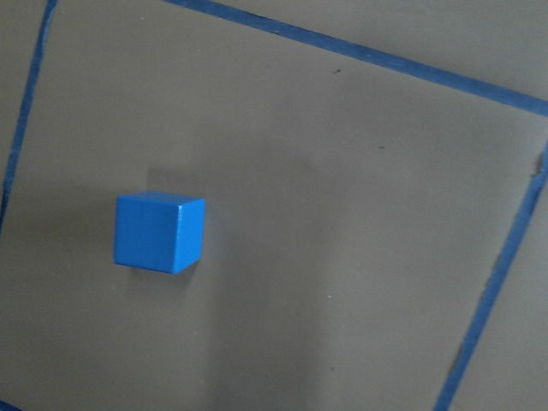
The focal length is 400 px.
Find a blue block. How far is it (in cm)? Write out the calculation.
Pixel: (158, 224)
Edge pixels: (116, 228), (202, 236)
Size in the image = √((202 - 116)² + (236 - 228)²) = 86 px
Real size ≈ 6.5 cm
Depth = focal length · real size / size in the image = 400 · 6.5 / 86 = 30.2 cm
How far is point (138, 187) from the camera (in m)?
0.330
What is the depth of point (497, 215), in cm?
28.5
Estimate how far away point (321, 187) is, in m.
0.304
